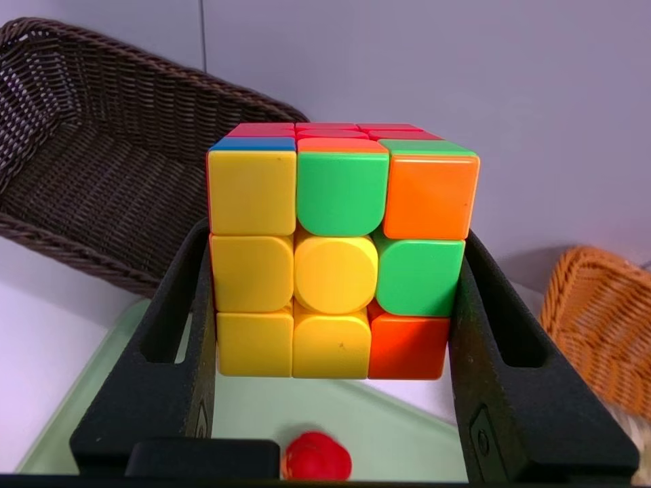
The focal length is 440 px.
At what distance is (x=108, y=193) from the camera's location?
16.05 inches

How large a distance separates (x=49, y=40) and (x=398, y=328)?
0.430m

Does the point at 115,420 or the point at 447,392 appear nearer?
the point at 115,420

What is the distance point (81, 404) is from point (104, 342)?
51 millimetres

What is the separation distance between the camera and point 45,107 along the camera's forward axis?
41.0 cm

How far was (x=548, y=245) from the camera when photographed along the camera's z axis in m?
0.402

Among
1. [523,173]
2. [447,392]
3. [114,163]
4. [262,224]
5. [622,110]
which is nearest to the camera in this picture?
[262,224]

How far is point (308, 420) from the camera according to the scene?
1.143 ft

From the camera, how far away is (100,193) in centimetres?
40.6

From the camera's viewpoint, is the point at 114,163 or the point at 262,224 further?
the point at 114,163

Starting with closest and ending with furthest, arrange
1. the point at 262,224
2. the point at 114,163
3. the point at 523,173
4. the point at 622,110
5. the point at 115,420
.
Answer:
the point at 115,420, the point at 262,224, the point at 622,110, the point at 523,173, the point at 114,163

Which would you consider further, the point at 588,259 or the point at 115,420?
the point at 588,259

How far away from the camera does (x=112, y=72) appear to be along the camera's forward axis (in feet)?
1.271

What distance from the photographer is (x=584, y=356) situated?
0.418 meters

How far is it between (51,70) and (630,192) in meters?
0.498

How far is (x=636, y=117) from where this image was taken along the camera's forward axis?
0.289m

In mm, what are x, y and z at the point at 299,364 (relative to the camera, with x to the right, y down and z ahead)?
(-7, 32, 117)

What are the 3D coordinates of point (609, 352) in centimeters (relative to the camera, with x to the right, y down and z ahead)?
(25.8, 9.9, 42.1)

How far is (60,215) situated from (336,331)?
372 millimetres

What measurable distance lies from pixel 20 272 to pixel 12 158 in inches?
4.38

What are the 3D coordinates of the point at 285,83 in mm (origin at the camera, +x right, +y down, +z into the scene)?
(-34, -132, 359)

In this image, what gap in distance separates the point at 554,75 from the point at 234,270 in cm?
26.8

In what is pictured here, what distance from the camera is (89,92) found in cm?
41.2
